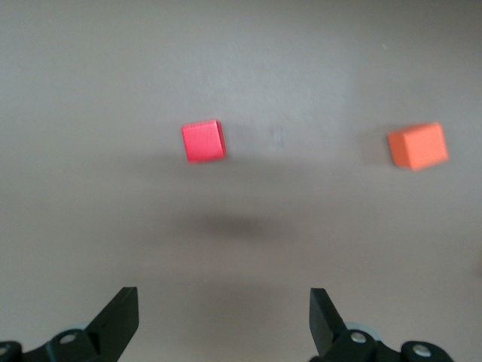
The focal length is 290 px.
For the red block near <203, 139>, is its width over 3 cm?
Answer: yes
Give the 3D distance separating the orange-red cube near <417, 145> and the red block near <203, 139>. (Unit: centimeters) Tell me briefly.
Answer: ~28.4 cm
